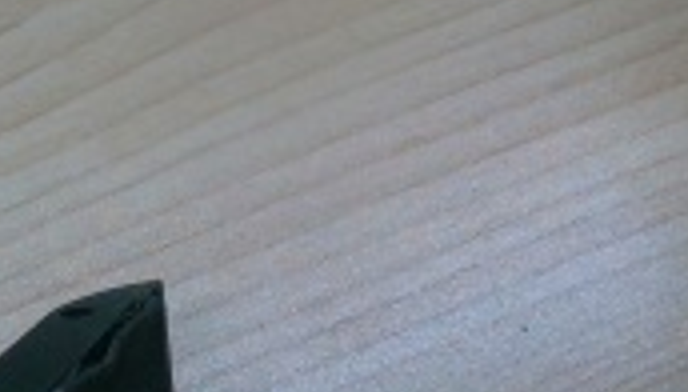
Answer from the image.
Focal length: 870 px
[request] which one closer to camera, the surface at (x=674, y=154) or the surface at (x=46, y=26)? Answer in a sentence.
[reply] Of the surface at (x=674, y=154) and the surface at (x=46, y=26), the camera is closer to the surface at (x=674, y=154).
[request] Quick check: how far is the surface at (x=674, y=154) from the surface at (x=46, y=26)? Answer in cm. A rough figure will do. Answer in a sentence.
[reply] Taking depth into account, the surface at (x=674, y=154) and the surface at (x=46, y=26) are 10 cm apart.
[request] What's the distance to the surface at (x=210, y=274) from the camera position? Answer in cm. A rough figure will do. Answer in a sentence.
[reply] From the look of it, the surface at (x=210, y=274) is 12 cm from the camera.
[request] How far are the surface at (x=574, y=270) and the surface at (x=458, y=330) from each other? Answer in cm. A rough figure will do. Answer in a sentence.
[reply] The real-world distance between the surface at (x=574, y=270) and the surface at (x=458, y=330) is approximately 2 cm.
